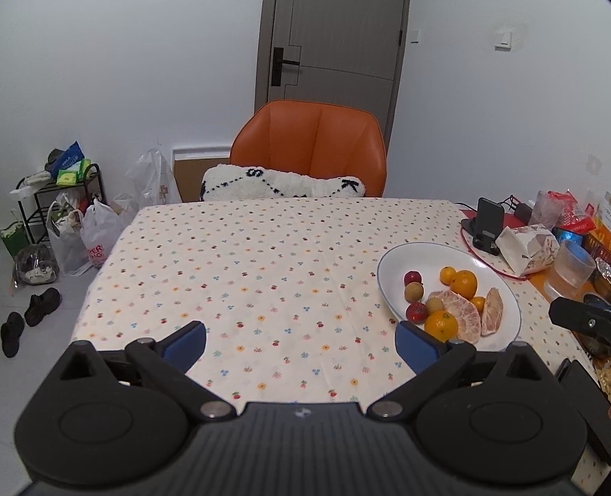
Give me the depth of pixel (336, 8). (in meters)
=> 1.280 meters or so.
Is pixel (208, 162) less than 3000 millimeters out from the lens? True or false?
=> True.
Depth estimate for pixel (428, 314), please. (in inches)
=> Maybe 12.7 inches.
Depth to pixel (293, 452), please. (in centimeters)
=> Depth: 4.5 centimeters.
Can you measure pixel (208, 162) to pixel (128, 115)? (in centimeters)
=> About 61.1 centimeters, straight-line.
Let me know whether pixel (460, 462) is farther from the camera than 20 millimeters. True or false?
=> True.
